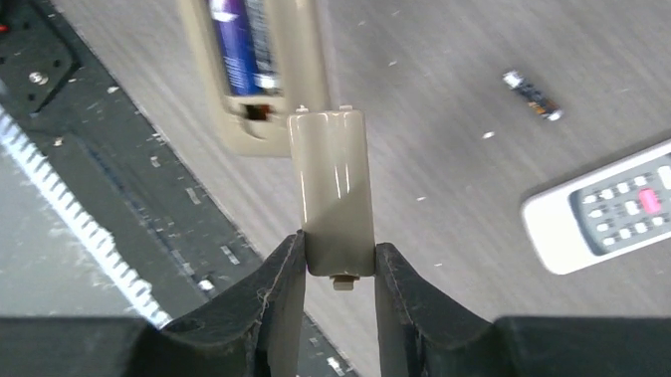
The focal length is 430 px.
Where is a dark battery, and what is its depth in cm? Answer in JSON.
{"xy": [541, 103], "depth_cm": 26.8}
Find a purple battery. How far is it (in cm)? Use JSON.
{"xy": [227, 9], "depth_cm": 13.7}
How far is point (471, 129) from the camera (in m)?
0.288
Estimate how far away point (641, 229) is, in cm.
25.7
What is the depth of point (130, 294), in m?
0.377
